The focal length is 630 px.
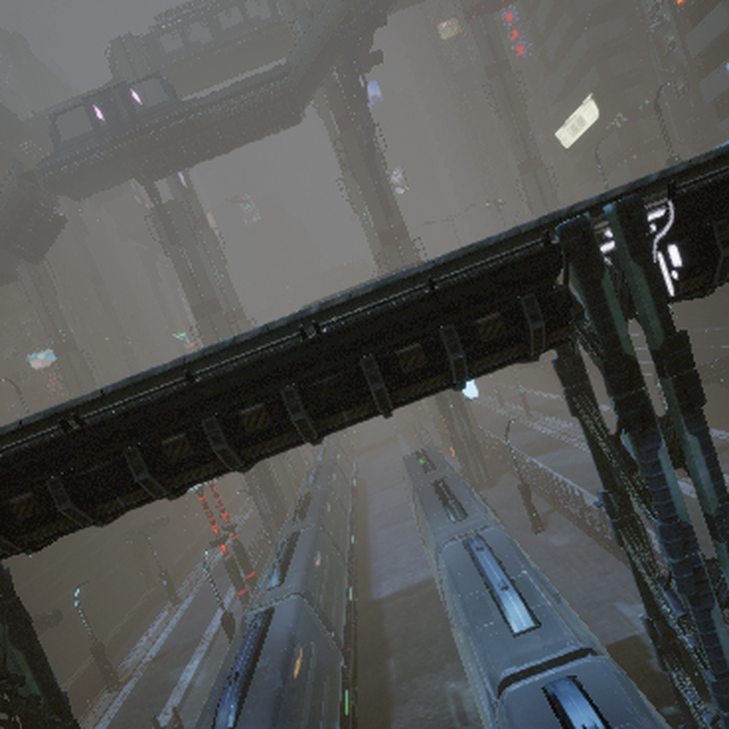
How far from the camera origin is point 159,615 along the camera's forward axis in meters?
40.0

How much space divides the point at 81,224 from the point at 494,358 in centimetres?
7934

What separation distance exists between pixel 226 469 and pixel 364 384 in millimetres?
2881

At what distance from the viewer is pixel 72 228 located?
77200 mm

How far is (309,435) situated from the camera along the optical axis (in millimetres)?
10325

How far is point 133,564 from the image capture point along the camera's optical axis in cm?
4718

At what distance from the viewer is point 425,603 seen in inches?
1160

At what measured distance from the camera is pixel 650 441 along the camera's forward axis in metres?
10.5

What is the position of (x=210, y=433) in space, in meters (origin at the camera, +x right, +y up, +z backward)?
(-2.43, -1.14, -9.92)

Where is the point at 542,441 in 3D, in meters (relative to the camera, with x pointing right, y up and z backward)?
(13.57, -6.10, -47.75)

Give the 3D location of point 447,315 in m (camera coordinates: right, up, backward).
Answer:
(1.31, 0.72, -10.09)

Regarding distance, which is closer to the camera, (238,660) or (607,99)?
(238,660)

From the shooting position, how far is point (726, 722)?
10.6 meters

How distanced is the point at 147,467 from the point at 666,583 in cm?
968

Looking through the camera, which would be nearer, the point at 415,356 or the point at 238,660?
the point at 415,356

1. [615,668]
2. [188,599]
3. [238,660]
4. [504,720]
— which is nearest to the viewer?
[504,720]

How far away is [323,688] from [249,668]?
4939mm

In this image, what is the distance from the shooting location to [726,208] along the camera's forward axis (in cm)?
1013

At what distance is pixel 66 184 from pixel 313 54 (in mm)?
18994

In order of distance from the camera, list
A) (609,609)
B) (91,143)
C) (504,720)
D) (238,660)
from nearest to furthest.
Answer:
1. (504,720)
2. (238,660)
3. (609,609)
4. (91,143)

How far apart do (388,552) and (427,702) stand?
58.0 ft

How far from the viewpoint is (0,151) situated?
61.4m

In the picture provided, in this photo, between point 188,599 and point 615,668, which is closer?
point 615,668
